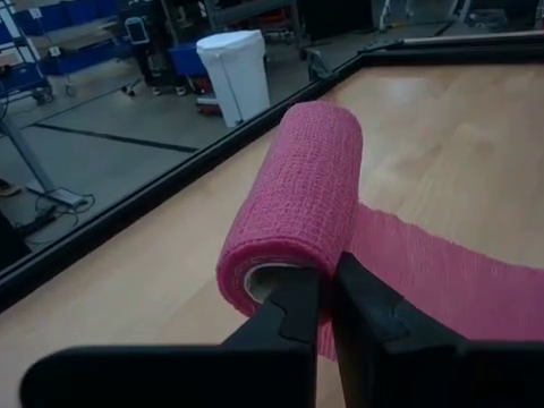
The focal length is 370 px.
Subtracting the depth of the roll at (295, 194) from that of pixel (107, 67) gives 4.46 meters.
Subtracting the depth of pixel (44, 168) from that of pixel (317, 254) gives -2.69 meters.
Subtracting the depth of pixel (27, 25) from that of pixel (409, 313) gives -4.08 meters.
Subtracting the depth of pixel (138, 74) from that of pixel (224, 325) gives -4.20 meters.
